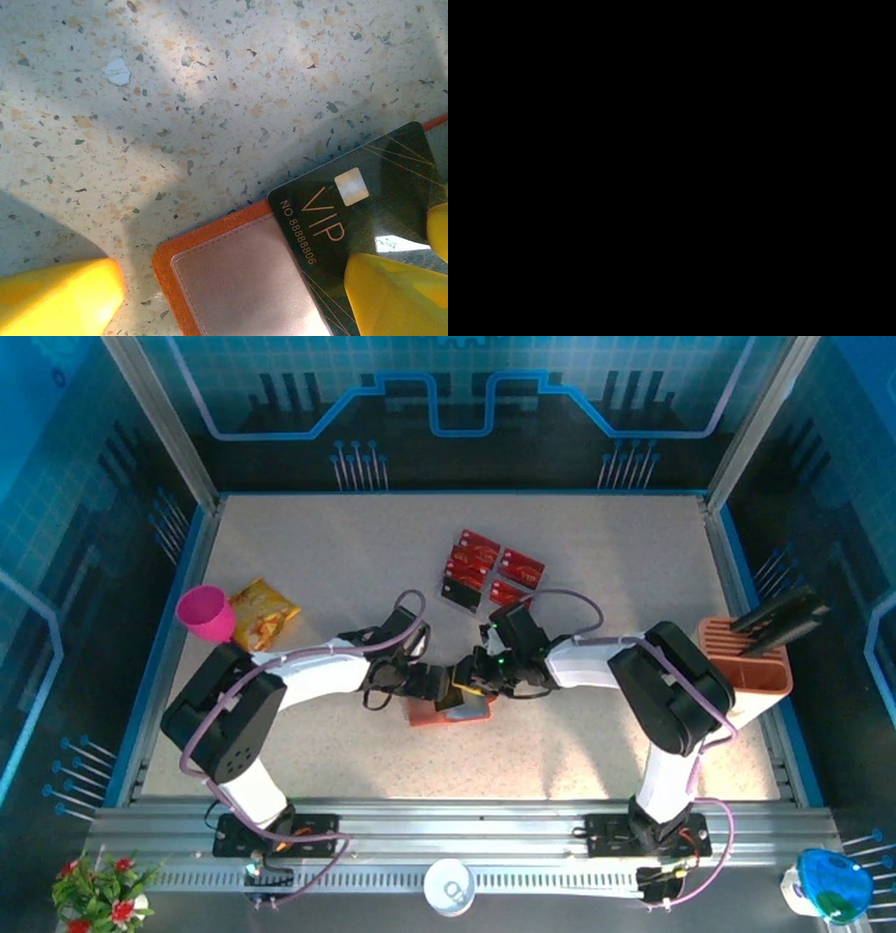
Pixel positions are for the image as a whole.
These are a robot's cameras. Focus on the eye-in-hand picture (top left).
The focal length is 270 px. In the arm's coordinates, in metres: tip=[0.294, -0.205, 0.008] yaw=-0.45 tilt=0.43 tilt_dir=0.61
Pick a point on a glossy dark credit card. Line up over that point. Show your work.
Glossy dark credit card: at (350, 210)
Going straight down, the gripper lands at: (227, 267)
Offset right in the image ~ 0.041 m
Offset up in the image ~ 0.020 m
Image right, in the arm's axes = (cos(yaw), sin(yaw)) = (cos(-0.45), sin(-0.45)) = (0.900, -0.435)
Image up, in the arm's axes = (-sin(yaw), cos(yaw)) = (0.435, 0.900)
Move = offset right * image right + offset up * image up = 0.041 * (0.900, -0.435) + 0.020 * (0.435, 0.900) = (0.046, 0.000) m
New position = tip + move = (0.294, -0.205) + (0.046, 0.000) = (0.340, -0.205) m
Distance to move = sqrt(0.046**2 + 0.000**2) = 0.046 m
Lined up to begin with (within 0.02 m)? 0.046 >= 0.02, so no
